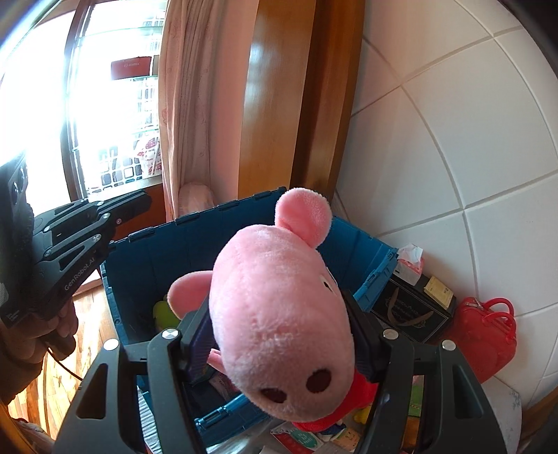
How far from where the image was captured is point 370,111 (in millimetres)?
569

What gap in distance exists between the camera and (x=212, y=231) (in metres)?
0.534

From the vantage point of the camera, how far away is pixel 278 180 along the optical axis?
29.98 inches

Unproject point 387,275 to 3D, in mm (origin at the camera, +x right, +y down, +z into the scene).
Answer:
(233, 84, 412)

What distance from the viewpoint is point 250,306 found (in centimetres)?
7.1

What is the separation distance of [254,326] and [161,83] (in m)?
1.308

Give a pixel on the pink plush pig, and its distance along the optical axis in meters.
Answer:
[279, 314], 0.067 meters

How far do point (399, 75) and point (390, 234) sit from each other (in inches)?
21.26

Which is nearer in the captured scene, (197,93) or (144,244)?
(144,244)

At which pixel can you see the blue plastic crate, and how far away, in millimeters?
(369,279), 373 millimeters

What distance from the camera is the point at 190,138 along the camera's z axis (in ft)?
4.002

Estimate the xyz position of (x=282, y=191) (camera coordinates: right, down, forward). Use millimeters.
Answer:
(10, -142, 671)

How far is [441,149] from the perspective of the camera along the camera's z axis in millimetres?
450

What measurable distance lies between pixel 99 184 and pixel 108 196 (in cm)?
18.5

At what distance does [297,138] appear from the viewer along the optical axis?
2.099 ft

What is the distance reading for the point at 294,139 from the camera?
643mm

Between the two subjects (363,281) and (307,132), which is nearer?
(363,281)

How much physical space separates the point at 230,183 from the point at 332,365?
1.346 meters

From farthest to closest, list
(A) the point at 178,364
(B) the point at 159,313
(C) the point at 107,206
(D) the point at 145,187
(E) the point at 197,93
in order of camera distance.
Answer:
(D) the point at 145,187
(E) the point at 197,93
(B) the point at 159,313
(C) the point at 107,206
(A) the point at 178,364
